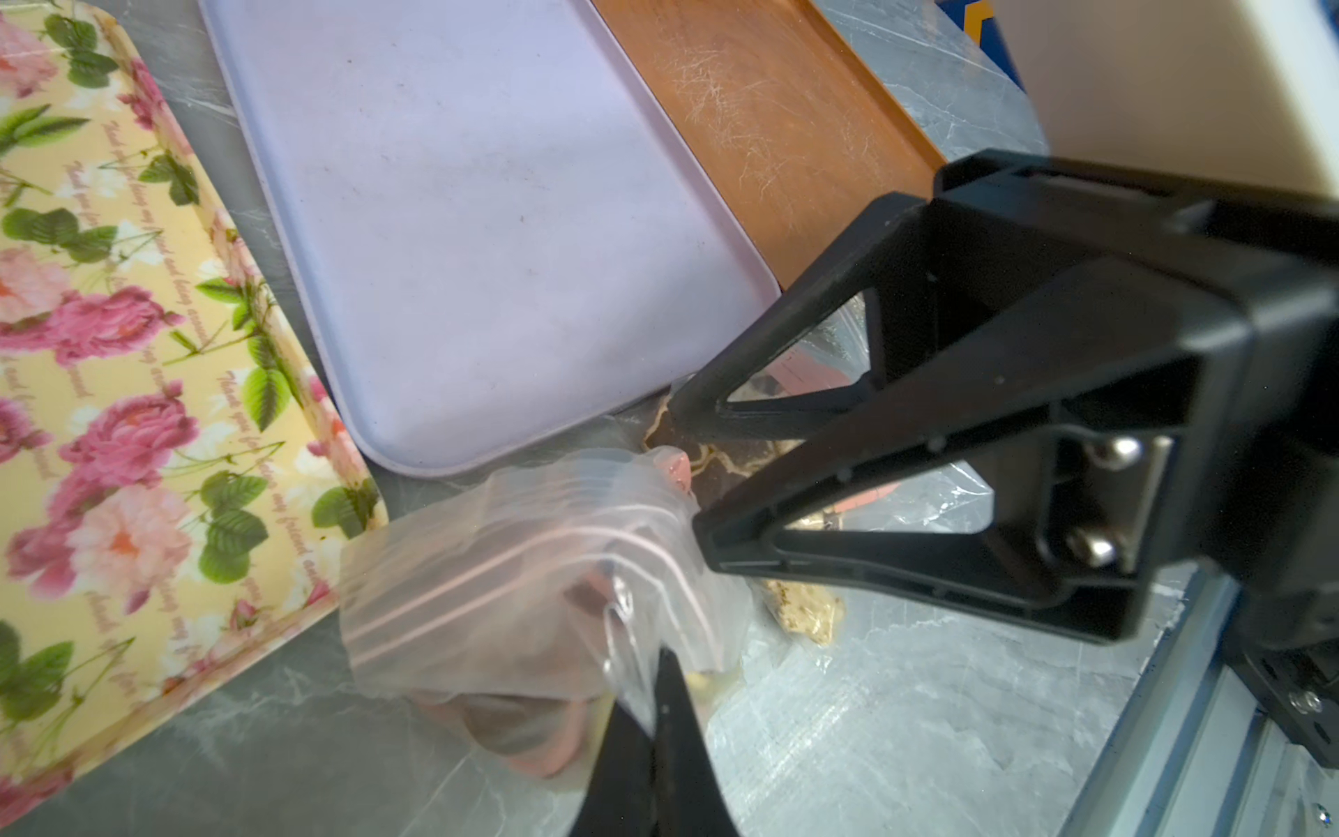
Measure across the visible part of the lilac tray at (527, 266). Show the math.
Physical size ≈ 22.6 cm
Edges: (286, 251), (668, 119)
Size in pixels = √((668 - 286)² + (251 - 119)²) = 404 px
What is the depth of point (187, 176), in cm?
20.0
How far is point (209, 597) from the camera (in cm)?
15.2
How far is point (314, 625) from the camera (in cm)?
15.9
